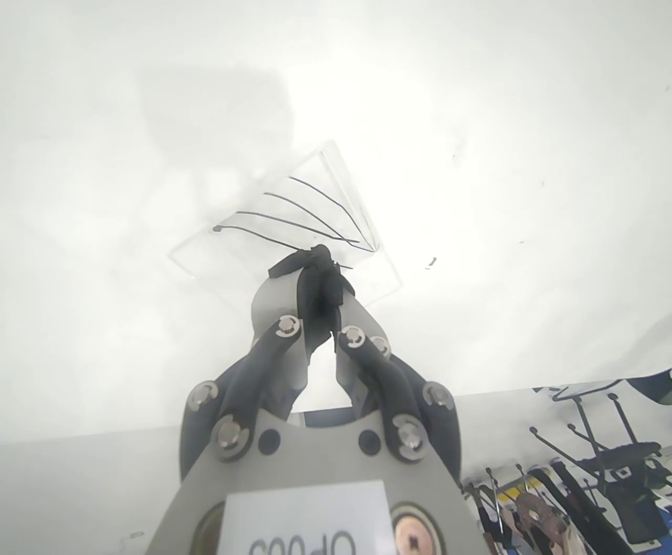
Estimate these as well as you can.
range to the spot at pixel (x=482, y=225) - 18.0 centimeters
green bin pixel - No green bin in this image
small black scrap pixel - (x=434, y=258)
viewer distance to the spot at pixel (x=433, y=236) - 17.9 centimeters
